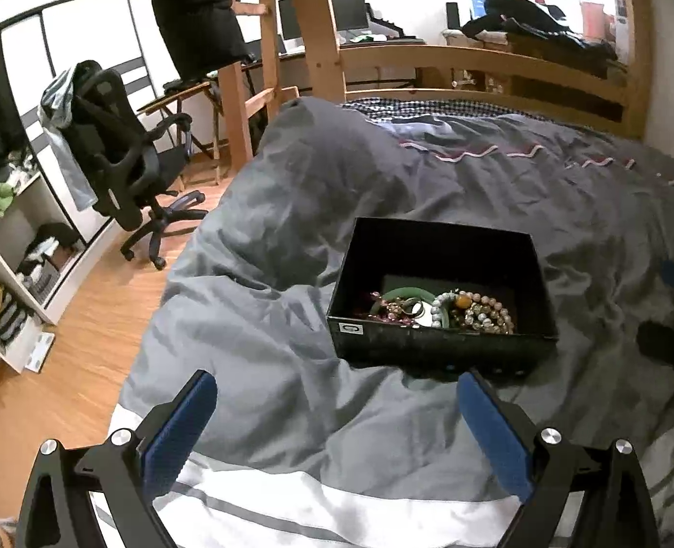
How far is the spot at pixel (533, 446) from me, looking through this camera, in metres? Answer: 0.058 metres.
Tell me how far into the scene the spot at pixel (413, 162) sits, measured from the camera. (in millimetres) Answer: 413 millimetres.
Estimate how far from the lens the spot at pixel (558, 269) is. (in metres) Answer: 0.262 metres.
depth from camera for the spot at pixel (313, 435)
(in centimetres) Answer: 20.5 centimetres.
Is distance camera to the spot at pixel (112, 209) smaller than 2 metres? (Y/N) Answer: Y.
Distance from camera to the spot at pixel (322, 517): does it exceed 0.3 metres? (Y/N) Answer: N.
